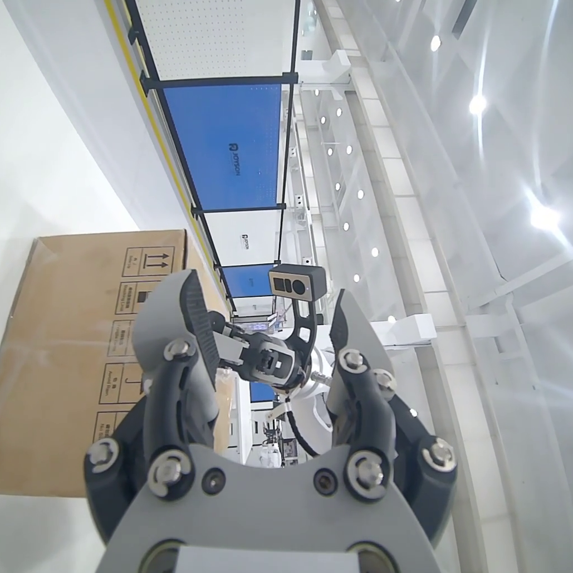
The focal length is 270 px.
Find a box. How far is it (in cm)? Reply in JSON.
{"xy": [67, 370], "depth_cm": 21.4}
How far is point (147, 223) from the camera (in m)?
2.00
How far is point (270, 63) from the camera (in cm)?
186.9
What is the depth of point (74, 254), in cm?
25.8
